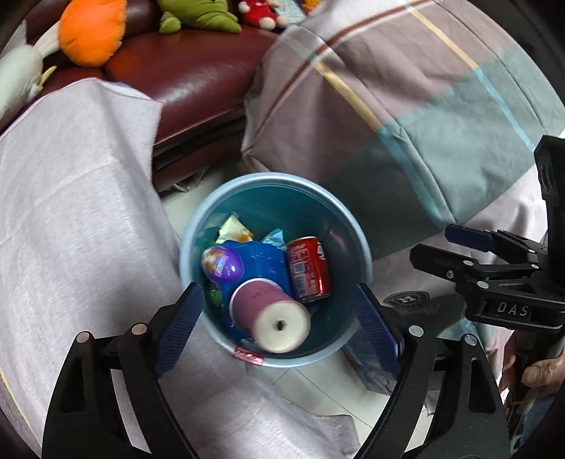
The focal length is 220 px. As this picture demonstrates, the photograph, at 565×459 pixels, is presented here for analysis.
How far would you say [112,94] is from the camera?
0.236 meters

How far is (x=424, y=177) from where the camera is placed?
0.677 ft

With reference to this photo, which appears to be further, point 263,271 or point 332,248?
point 332,248

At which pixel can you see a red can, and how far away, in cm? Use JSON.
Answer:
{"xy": [309, 270], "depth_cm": 30.6}

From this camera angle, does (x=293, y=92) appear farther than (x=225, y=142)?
No

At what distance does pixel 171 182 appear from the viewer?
0.535 metres

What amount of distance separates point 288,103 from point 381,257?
0.878 feet

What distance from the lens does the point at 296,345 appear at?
183mm

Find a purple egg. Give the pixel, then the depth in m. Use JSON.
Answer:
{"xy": [221, 265], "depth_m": 0.243}

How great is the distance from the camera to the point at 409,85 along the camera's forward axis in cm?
19.4

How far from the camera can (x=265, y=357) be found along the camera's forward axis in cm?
18.9

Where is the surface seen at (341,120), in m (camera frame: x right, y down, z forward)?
(0.088, -0.148, 0.258)

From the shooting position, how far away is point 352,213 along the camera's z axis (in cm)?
32.1

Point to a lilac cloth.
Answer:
[78, 219]

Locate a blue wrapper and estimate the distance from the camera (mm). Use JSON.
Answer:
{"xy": [263, 263], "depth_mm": 279}

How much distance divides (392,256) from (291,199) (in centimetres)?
17.2

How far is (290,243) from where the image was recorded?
12.96 inches

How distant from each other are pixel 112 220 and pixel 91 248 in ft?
0.094

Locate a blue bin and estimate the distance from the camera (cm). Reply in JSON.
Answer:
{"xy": [279, 180], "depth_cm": 27.6}

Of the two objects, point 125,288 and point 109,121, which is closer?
point 125,288

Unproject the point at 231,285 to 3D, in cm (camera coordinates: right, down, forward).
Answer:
(-5.4, 6.6, 24.9)

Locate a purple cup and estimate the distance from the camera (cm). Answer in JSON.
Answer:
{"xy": [270, 314], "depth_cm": 18.4}

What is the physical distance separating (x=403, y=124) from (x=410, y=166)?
54 millimetres
